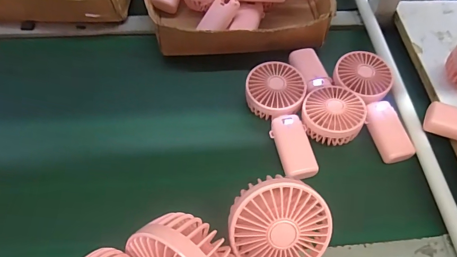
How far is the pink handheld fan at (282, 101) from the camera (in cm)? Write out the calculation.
Edge pixels: (272, 61), (289, 178)
Physical size ≈ 16.8 cm
Size in the image = √((289 - 272)² + (178 - 61)²) = 118 px
Focal length ≈ 340 px
Depth = focal length × physical size / size in the image = 340 × 16.8 / 118 = 48.4 cm
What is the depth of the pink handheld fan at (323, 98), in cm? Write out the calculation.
Edge pixels: (288, 57), (360, 130)
Physical size ≈ 15.5 cm
Size in the image = √((360 - 288)² + (130 - 57)²) = 103 px
Depth = focal length × physical size / size in the image = 340 × 15.5 / 103 = 51.2 cm
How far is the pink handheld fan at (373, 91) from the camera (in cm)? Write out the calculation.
Edge pixels: (346, 53), (411, 157)
Physical size ≈ 18.2 cm
Size in the image = √((411 - 346)² + (157 - 53)²) = 123 px
Depth = focal length × physical size / size in the image = 340 × 18.2 / 123 = 50.3 cm
